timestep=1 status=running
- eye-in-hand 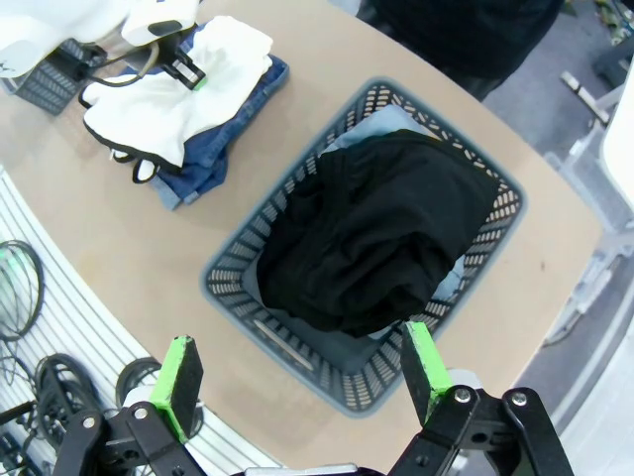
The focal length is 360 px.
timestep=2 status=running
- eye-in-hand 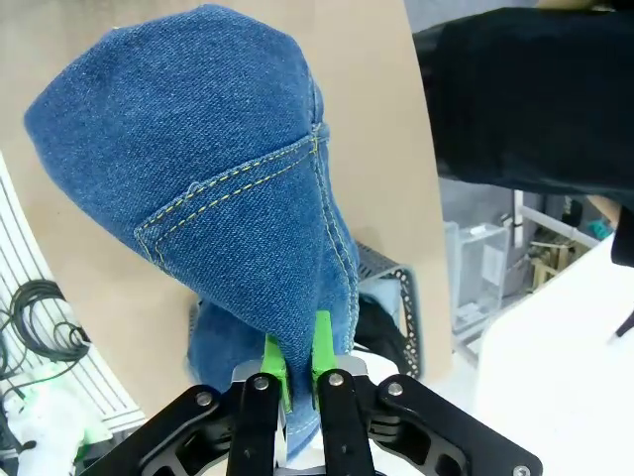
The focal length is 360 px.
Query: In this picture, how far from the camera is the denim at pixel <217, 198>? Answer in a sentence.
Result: The camera sees the denim at pixel <217, 198> at a depth of 4.2 inches.
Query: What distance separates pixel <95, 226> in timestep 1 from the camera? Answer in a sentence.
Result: The camera sees pixel <95, 226> in timestep 1 at a depth of 18.9 inches.
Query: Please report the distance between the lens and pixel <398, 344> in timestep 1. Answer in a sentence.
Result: The camera's distance to pixel <398, 344> in timestep 1 comes out to 16.2 inches.
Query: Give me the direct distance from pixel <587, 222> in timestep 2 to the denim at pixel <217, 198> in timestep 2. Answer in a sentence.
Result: distance from pixel <587, 222> in timestep 2 to the denim at pixel <217, 198> in timestep 2 is roughly 95.4 inches
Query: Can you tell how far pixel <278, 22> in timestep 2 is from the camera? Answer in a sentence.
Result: The distance between the lens and pixel <278, 22> in timestep 2 is 15.7 inches.
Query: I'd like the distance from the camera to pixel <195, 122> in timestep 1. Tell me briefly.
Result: Pixel <195, 122> in timestep 1 sits 16.8 inches from the camera.
